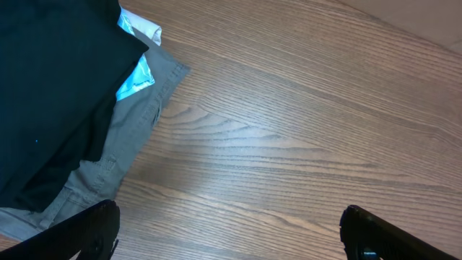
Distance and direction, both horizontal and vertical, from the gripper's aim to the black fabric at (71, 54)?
0.146 meters to the left, 0.041 meters up
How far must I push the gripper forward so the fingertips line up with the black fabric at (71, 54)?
0.149 meters
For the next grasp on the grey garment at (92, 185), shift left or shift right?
left
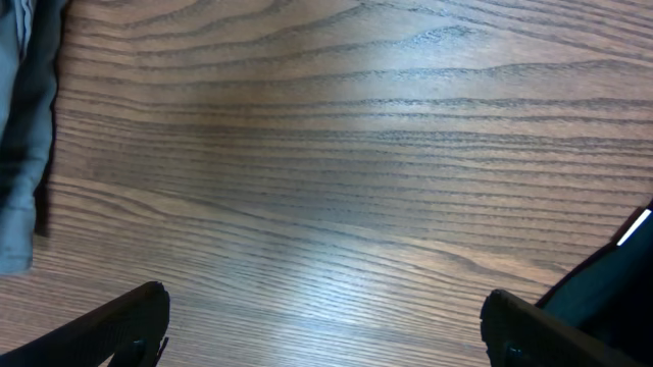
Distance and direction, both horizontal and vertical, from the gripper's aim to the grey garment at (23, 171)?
0.163 meters to the left, 0.001 meters up
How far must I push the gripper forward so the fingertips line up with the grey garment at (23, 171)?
0.090 meters
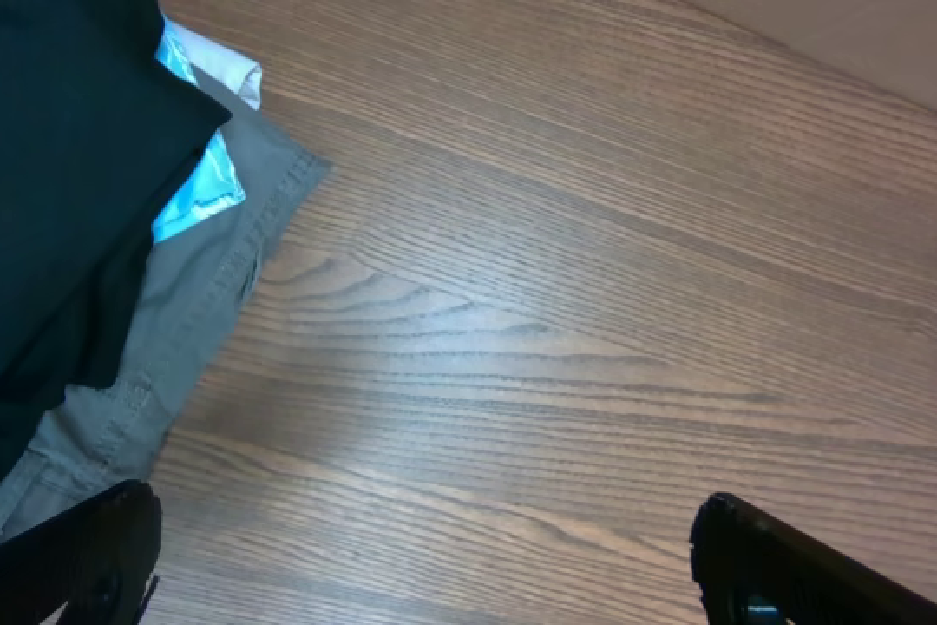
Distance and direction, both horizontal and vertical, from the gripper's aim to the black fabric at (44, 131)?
0.146 meters to the left, 0.041 meters up
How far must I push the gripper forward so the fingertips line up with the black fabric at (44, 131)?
0.149 meters
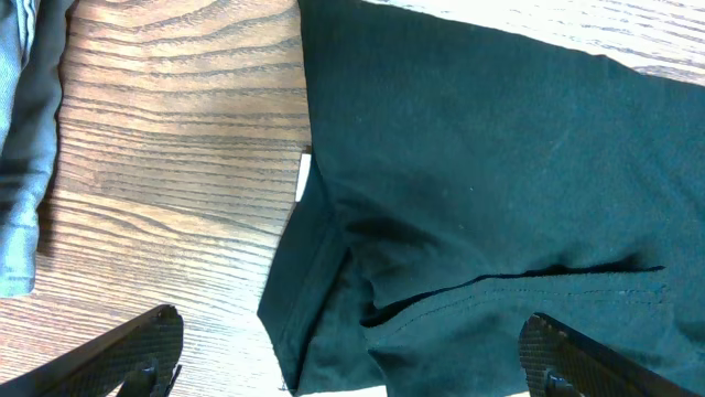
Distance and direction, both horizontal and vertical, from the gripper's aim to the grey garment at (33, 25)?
0.121 meters to the left, 0.072 meters up
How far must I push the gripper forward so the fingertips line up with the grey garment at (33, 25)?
0.079 meters
